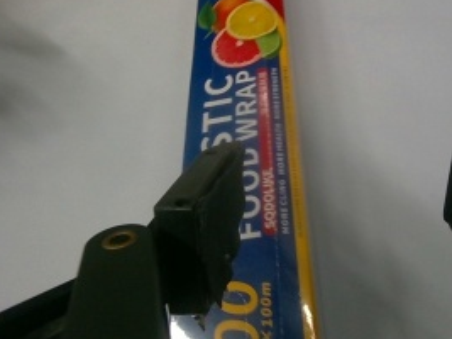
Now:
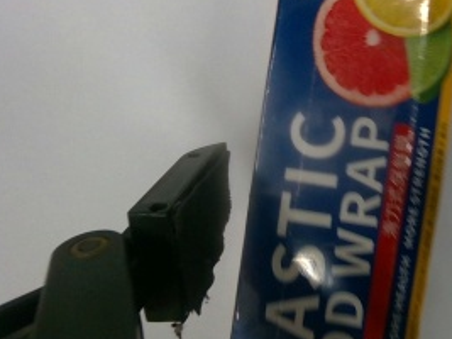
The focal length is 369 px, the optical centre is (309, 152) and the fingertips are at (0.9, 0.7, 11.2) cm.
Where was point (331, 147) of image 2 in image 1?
[226, 87]
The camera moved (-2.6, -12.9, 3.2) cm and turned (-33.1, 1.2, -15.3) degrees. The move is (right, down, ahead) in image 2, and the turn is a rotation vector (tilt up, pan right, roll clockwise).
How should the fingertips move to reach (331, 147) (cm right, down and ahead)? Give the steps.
Same point in image 1: (226, 87)
Lens distortion: small
With the camera's turn undone = (226, 87) rotated by (33.1, -1.2, 15.3) degrees = (249, -225)
Parallax in y = -225 - 147 = -372 px
Pixels from centre = -225 - 152 = -377 px
Depth = (focal length · move down - pixels from centre · move ahead) / parallax = (369 · (-12.9) - (-377) · 3.2) / (-372) = (-4760.1 - (-1206.4)) / (-372) = -3553.7 / (-372) = 9.6 cm
Right of the camera = (x - centre x) · depth / focal length = (331 - 309) · 9.6 / 369 = 0.6 cm
Down from the camera = (y - centre y) · depth / focal length = (147 - 152) · 9.6 / 369 = -0.1 cm
Offset = (right, down, depth) - fingertips = (0.6, -0.1, 9.6) - (0.9, 0.7, 11.2) = (-0.3, -0.8, -1.6) cm
If I closed now, would that point be between the fingertips? maybe
